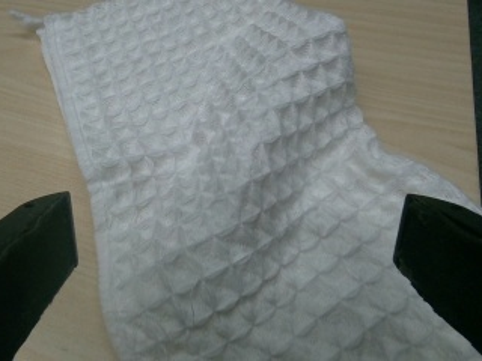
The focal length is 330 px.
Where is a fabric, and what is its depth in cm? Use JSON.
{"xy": [247, 185], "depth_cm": 12.3}
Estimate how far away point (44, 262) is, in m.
0.071
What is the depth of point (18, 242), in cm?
6.3
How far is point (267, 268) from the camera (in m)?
0.123
